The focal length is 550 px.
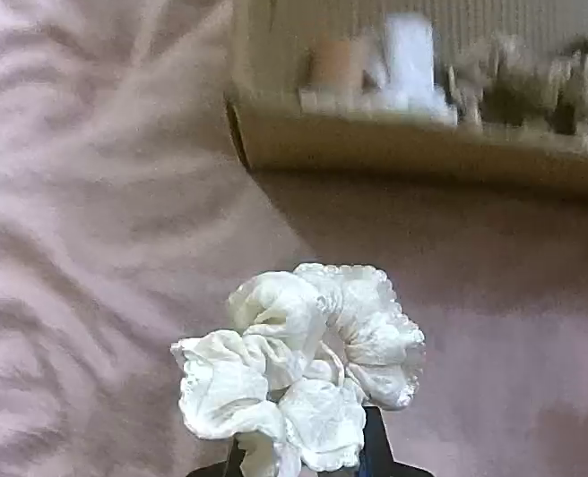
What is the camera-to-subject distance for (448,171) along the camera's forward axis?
0.176 m

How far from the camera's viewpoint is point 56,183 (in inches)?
7.43

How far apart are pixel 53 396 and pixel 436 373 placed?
127mm

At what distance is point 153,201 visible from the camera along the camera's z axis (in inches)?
7.46

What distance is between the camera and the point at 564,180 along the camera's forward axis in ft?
0.530

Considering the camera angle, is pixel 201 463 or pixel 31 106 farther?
pixel 31 106

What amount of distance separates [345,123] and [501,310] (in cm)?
9.9

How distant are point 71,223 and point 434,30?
16.4cm

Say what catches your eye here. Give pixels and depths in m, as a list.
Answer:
- pink bedsheet [0,207]: 0.183 m

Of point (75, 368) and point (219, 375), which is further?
point (75, 368)

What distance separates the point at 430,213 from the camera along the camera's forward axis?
0.197 m

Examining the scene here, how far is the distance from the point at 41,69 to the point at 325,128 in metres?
0.154

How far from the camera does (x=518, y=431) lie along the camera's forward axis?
16.8cm

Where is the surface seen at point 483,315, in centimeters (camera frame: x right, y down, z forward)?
(6.6, 2.6, 18.4)

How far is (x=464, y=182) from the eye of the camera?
0.627ft

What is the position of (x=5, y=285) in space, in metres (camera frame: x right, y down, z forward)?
(-0.100, 0.015, 0.173)

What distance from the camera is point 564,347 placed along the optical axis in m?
0.181

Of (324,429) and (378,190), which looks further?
(378,190)
